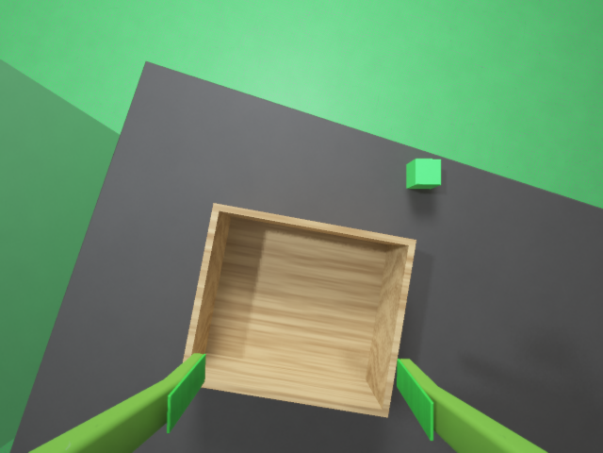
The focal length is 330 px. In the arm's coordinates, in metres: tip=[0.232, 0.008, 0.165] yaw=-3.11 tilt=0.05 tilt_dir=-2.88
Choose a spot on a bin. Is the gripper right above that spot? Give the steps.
Bin: at (301, 310)
Going straight down, the gripper lands at: (294, 305)
Offset right in the image ≈ 0.006 m
Offset up in the image ≈ -0.004 m
Image right, in the arm's axes = (cos(yaw), sin(yaw)) = (cos(-3.11), sin(-3.11)) = (-1.000, -0.032)
Image up, in the arm's axes = (-sin(yaw), cos(yaw)) = (0.032, -1.000)
Move = offset right * image right + offset up * image up = 0.006 * (-1.000, -0.032) + (-0.004) * (0.032, -1.000) = (-0.006, 0.004) m
New position = tip + move = (0.232, 0.008) + (-0.006, 0.004) = (0.226, 0.012) m
Length of the move = sqrt((-0.006)^2 + 0.004^2) = 0.007 m
Lined up (within 0.02 m)? 0.007 < 0.02, so yes
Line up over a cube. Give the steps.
Cube: at (423, 174)
Going straight down, the gripper lands at: (294, 305)
Offset right in the image ≈ 0.109 m
Offset up in the image ≈ 0.119 m
Image right, in the arm's axes = (cos(yaw), sin(yaw)) = (cos(-3.11), sin(-3.11)) = (-1.000, -0.032)
Image up, in the arm's axes = (-sin(yaw), cos(yaw)) = (0.032, -1.000)
Move = offset right * image right + offset up * image up = 0.109 * (-1.000, -0.032) + 0.119 * (0.032, -1.000) = (-0.105, -0.122) m
New position = tip + move = (0.232, 0.008) + (-0.105, -0.122) = (0.127, -0.114) m
Length of the move = sqrt((-0.105)^2 + (-0.122)^2) = 0.161 m
Lined up before moving (within 0.02 m)? 0.161 >= 0.02, so no
